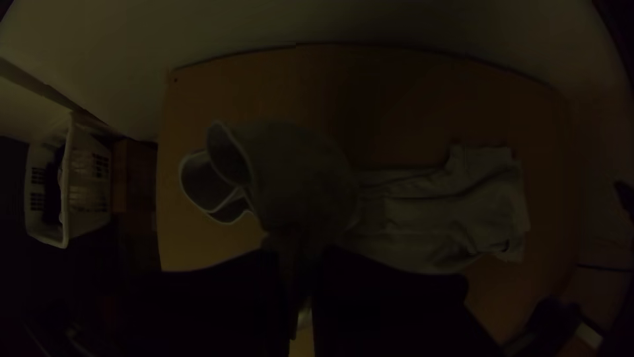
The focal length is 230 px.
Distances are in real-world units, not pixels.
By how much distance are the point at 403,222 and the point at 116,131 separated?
89.9 cm

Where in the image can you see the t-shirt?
(298, 175)

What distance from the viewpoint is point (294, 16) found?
30.2 centimetres

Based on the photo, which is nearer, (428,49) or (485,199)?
(485,199)

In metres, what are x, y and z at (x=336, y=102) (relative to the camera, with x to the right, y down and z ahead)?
(0.053, -0.124, 0.343)

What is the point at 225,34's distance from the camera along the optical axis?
12.70 inches

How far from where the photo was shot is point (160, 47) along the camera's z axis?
1.010 ft

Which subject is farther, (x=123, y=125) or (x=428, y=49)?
(x=123, y=125)

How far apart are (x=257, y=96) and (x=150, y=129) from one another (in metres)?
0.54

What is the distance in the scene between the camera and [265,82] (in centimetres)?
35.3

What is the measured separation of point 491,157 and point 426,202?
0.580ft

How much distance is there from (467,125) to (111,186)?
1.05 metres

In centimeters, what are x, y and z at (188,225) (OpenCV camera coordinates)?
(-18.4, 7.1, 33.1)

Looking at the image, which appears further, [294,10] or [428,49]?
[428,49]

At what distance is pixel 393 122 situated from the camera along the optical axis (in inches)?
13.17

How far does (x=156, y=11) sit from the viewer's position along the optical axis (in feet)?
0.74

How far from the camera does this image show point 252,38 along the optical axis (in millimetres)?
343

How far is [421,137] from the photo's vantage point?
1.081 ft
